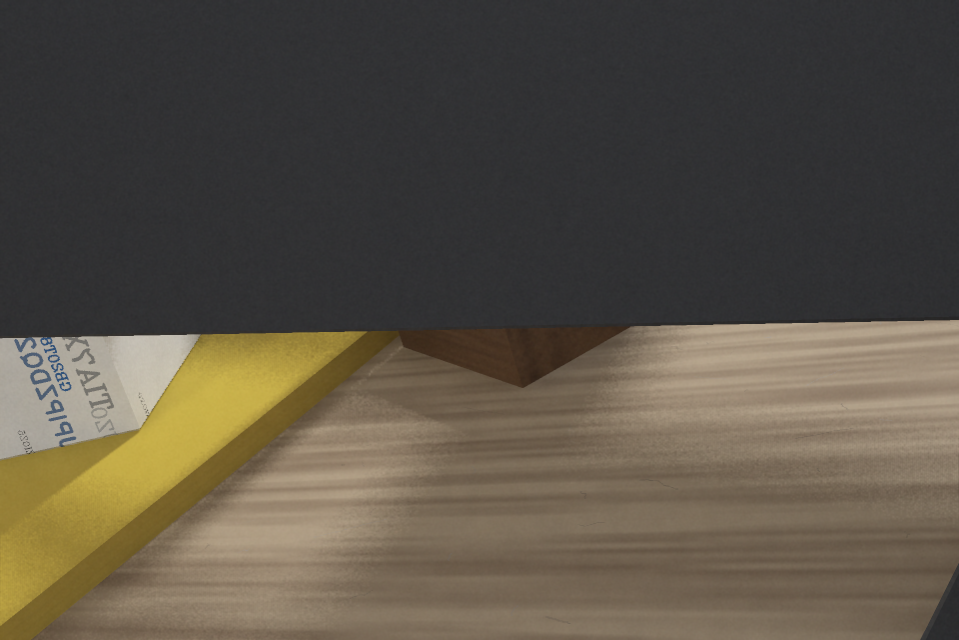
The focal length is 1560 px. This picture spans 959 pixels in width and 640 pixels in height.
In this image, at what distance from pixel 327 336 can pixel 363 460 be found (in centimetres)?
7.5

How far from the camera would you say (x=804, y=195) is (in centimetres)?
19.9

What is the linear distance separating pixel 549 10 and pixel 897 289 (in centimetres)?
5.8

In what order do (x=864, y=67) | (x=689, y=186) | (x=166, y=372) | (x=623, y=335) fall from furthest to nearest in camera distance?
(x=166, y=372)
(x=623, y=335)
(x=689, y=186)
(x=864, y=67)

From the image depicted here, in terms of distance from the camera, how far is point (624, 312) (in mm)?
223

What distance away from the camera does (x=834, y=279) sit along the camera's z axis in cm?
20.3

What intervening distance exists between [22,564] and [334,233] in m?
0.174

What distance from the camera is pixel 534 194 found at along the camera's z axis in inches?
8.71

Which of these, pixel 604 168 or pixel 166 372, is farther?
pixel 166 372

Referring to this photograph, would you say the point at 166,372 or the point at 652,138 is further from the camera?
the point at 166,372

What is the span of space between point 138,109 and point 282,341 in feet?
0.713

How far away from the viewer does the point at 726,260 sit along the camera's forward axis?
0.210m

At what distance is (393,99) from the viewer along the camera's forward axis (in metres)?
0.227

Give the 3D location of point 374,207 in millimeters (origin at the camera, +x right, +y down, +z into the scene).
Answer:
(-16, -17, 238)

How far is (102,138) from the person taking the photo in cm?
26.3

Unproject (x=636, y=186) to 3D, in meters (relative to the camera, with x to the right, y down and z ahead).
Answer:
(0.021, -0.018, 0.212)

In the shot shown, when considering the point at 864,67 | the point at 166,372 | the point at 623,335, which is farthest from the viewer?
the point at 166,372

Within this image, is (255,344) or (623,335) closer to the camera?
(623,335)

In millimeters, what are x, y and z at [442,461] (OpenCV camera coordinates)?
(-9, 35, 382)

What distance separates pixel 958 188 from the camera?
0.188 m

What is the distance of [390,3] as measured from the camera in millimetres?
219

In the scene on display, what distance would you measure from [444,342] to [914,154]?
10.04 inches

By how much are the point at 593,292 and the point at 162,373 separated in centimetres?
25.9
